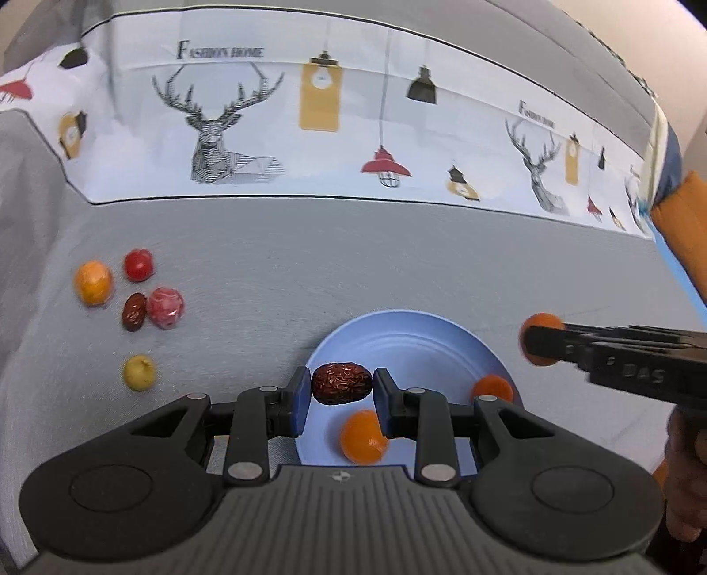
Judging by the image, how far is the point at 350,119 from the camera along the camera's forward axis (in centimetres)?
44.3

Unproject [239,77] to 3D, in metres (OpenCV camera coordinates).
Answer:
(-0.150, -0.312, 0.376)

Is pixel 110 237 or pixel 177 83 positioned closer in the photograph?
pixel 110 237

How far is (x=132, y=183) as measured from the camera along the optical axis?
13.22 inches

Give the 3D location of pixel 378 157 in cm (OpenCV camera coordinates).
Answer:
(5.1, -20.6, 46.1)

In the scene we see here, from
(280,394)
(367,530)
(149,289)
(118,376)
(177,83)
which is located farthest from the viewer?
(177,83)

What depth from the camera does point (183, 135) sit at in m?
0.377

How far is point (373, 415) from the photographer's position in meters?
0.216

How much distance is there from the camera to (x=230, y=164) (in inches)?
15.43

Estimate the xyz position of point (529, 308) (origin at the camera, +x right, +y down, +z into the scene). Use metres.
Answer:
(0.233, 0.016, 0.368)

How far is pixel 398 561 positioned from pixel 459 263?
0.380 metres

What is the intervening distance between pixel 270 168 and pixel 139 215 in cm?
18.1

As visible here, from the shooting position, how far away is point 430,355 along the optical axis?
28.5cm

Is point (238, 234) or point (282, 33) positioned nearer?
point (238, 234)

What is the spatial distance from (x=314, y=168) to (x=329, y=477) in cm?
42.8

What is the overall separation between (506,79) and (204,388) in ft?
2.251

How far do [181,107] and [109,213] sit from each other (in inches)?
7.43

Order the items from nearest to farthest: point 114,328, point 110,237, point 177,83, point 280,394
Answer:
point 280,394 → point 114,328 → point 110,237 → point 177,83

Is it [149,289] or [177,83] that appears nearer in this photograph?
[149,289]

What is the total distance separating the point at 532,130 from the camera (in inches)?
21.39

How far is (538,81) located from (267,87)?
1.786 feet

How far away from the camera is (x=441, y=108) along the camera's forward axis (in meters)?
0.473

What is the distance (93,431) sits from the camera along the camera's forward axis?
174 millimetres
